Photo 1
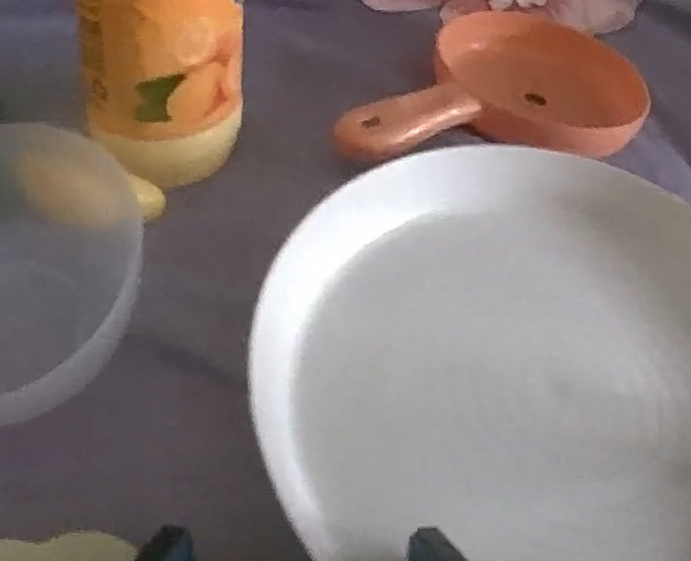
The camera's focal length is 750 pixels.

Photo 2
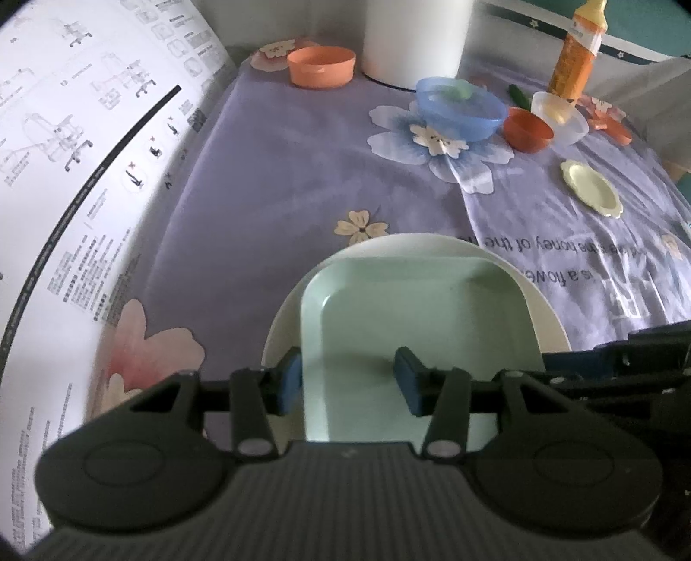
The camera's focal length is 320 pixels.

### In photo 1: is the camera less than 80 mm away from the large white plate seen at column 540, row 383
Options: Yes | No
No

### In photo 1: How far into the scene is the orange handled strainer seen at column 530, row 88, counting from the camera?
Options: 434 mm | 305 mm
305 mm

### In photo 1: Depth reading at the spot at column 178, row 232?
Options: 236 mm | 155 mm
236 mm

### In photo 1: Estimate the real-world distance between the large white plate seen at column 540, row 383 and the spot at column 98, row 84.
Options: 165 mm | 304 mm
165 mm

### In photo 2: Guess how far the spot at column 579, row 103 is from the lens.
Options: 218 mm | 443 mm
443 mm

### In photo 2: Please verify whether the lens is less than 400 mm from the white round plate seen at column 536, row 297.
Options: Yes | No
Yes

